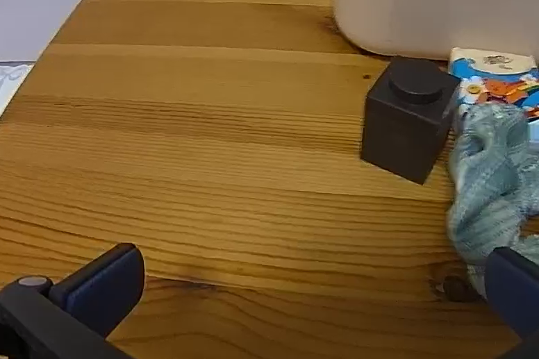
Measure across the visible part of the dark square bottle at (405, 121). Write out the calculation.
True span ≈ 5.2 cm
Edges: (389, 171), (425, 59)
Span in the image = √((425 − 389)² + (171 − 59)²) = 118 px
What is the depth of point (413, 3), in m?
0.25
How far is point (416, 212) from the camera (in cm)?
21.7
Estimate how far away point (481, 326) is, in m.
0.18
